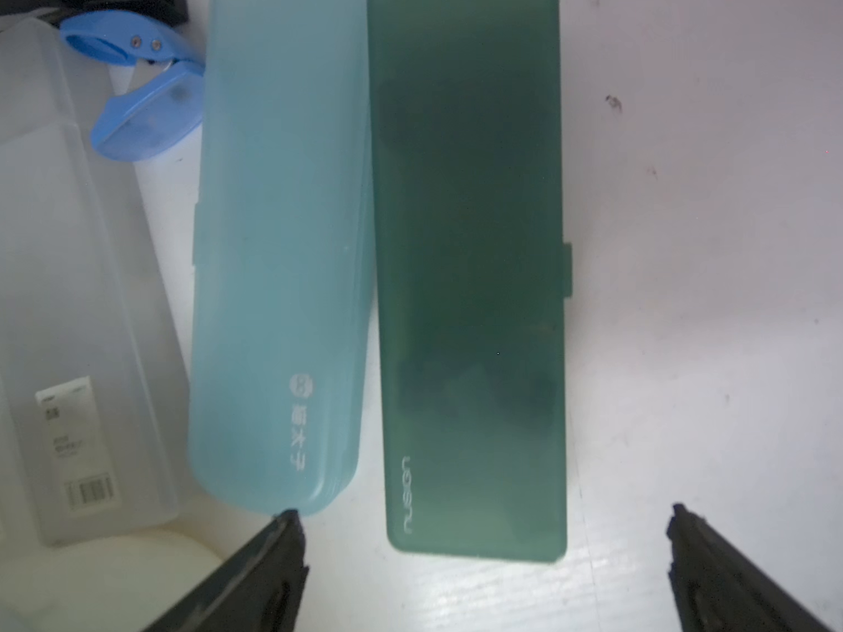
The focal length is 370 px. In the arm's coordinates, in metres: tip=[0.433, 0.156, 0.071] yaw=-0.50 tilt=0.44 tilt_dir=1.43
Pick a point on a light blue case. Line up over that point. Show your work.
Light blue case: pixel (281, 247)
Spot straight below the gripper: (496, 467)
Error right in the image ~ -0.091 m
Error up in the image ~ 0.075 m
Image right, in the arm's axes = (cos(yaw), sin(yaw)) = (cos(-0.50), sin(-0.50)) = (0.878, -0.479)
Image up, in the arm's axes = (-sin(yaw), cos(yaw)) = (0.479, 0.878)
Move = error right * image right + error up * image up = -0.091 * (0.878, -0.479) + 0.075 * (0.479, 0.878) = (-0.044, 0.109) m
Goal = tip + move = (0.433, 0.156) + (-0.044, 0.109) = (0.389, 0.265) m
Distance to move = sqrt((-0.044)**2 + 0.109**2) = 0.118 m
Lined up to begin with (within 0.02 m)? 0.118 >= 0.02, so no
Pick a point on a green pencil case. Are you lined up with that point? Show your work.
Green pencil case: pixel (472, 312)
Spot straight below the gripper: (496, 467)
Error right in the image ~ -0.010 m
Error up in the image ~ 0.052 m
Image right, in the arm's axes = (cos(yaw), sin(yaw)) = (cos(-0.50), sin(-0.50)) = (0.878, -0.479)
Image up, in the arm's axes = (-sin(yaw), cos(yaw)) = (0.479, 0.878)
Move = error right * image right + error up * image up = -0.010 * (0.878, -0.479) + 0.052 * (0.479, 0.878) = (0.016, 0.050) m
Goal = tip + move = (0.433, 0.156) + (0.016, 0.050) = (0.449, 0.206) m
Distance to move = sqrt(0.016**2 + 0.050**2) = 0.052 m
Lined up (within 0.02 m)? 0.052 >= 0.02, so no
